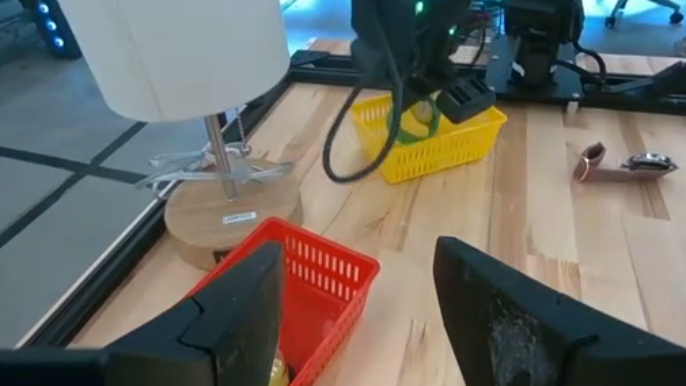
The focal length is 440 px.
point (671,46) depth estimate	2472 mm
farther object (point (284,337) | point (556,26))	Point (556,26)
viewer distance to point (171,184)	469 mm
